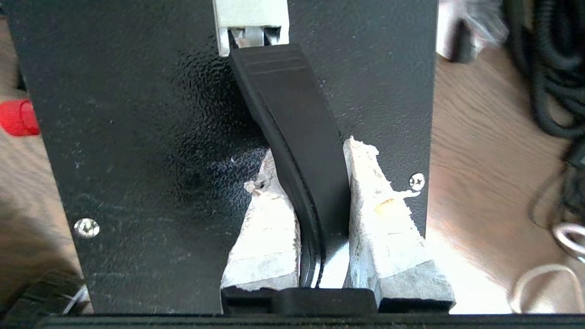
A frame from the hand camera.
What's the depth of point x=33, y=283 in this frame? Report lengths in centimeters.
44.4
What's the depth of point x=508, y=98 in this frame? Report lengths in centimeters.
52.8
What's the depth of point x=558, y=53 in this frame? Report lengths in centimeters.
47.3
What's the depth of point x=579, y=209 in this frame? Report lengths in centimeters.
59.9
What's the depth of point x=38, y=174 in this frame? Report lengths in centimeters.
42.4
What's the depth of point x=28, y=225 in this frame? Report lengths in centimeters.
43.2
